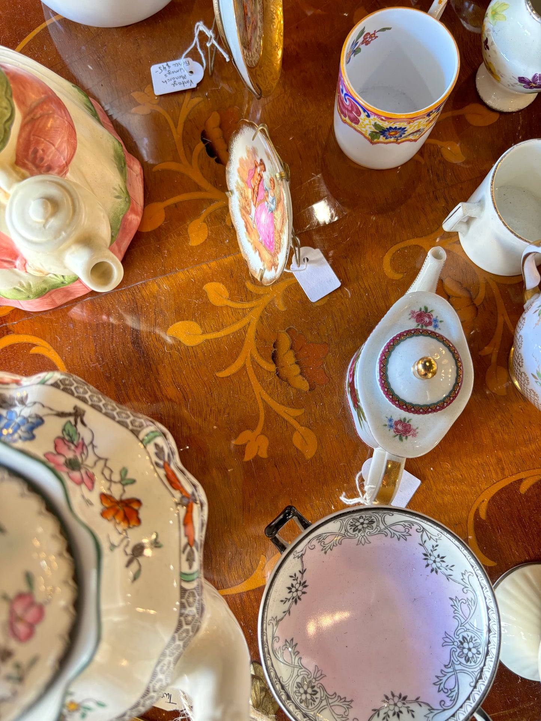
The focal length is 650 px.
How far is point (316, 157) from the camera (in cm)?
44.1
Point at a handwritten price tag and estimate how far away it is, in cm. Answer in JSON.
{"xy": [175, 76], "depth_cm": 44.7}
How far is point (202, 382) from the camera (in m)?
0.420
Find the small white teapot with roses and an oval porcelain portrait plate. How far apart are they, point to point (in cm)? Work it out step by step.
Small white teapot with roses: at (408, 381), depth ≈ 35.7 cm
Oval porcelain portrait plate: at (259, 202), depth ≈ 37.1 cm
Offset in the image plane ≈ 13.0 cm
Depth offset = 37.1 - 35.7 = 1.4 cm
Total distance = sqrt(offset in the image plane^2 + depth offset^2) = sqrt(13.0^2 + 1.4^2) = 13.1 cm
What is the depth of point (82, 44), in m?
0.451
